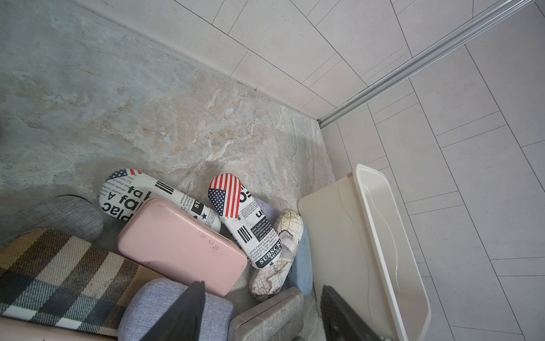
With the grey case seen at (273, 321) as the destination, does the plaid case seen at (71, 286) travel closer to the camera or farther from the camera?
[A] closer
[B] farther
B
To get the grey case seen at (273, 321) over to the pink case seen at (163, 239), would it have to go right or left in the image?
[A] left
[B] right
A
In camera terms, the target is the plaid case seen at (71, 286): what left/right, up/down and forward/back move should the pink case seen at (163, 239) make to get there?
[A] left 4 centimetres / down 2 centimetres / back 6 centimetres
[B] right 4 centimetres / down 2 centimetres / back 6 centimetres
A
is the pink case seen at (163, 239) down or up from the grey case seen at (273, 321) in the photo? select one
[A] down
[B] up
B
